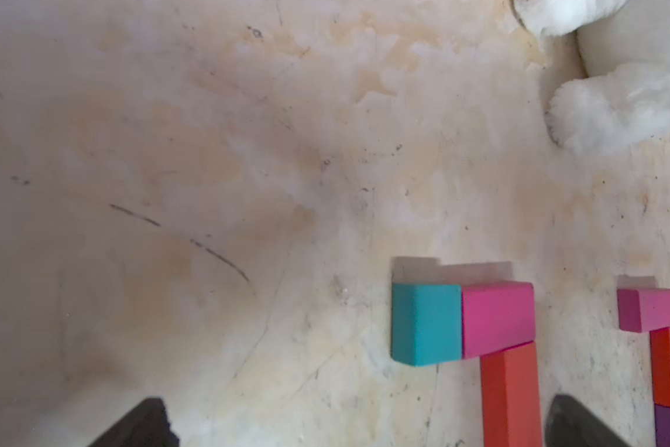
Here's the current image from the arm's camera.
Q1. What is the distance between the camera and the red block @ [510, 382]?
(A) 13.4 inches
(B) 7.6 inches
A1. B

Q2. Is the gripper lined up with the red block @ [510, 382] to within 2 inches?
(A) Yes
(B) No
A2. B

Q3. Quick sanity check: is the teal block @ [425, 304] closer than 6 inches to the end effector tips?
(A) Yes
(B) No
A3. A

Q4. If you want to line up with the magenta square @ [498, 306], is it a left or a right move?
(A) right
(B) left
A4. A

Q5. Let me know the depth of the small magenta block @ [647, 306].
(A) 12.0 inches
(B) 6.2 inches
(C) 3.2 inches
(D) 1.7 inches
A5. A

Q6. Does the small magenta block @ [647, 306] appear on the right-hand side relative to the gripper?
(A) No
(B) Yes
A6. B

Q7. Please report the distance between the lens and the magenta square @ [498, 306].
(A) 4.7 inches
(B) 1.9 inches
(C) 3.0 inches
(D) 7.5 inches
A7. D

